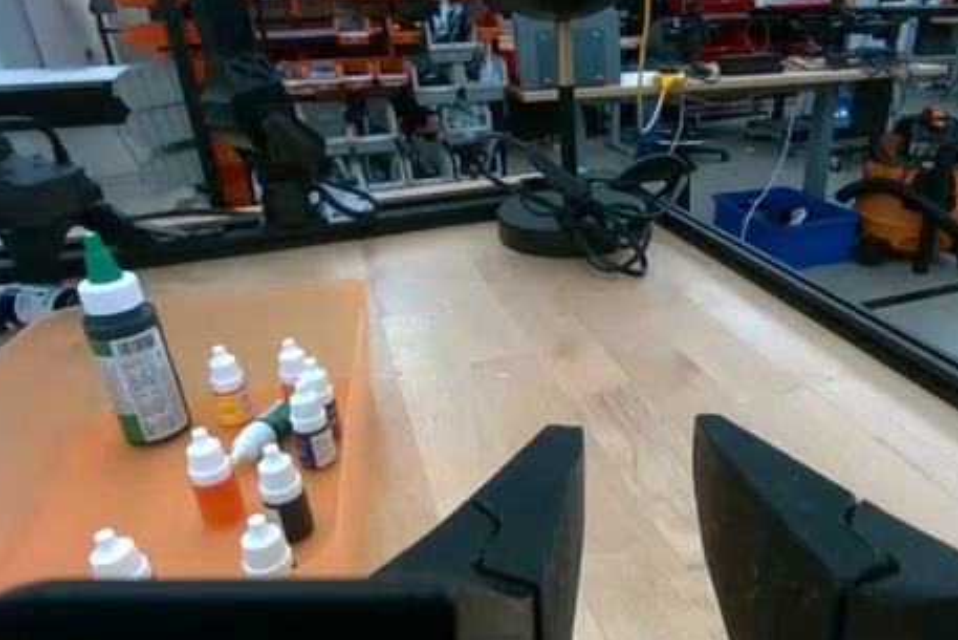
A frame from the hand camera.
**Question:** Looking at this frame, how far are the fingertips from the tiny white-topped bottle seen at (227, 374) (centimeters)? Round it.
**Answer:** 34 cm.

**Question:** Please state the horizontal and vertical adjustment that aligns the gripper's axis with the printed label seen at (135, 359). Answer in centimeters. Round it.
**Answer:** 24 cm left, 9 cm down.

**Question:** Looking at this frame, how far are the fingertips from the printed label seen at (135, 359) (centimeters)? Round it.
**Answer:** 35 cm.

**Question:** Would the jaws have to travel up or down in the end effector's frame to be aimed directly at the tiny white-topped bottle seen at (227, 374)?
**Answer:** Down.

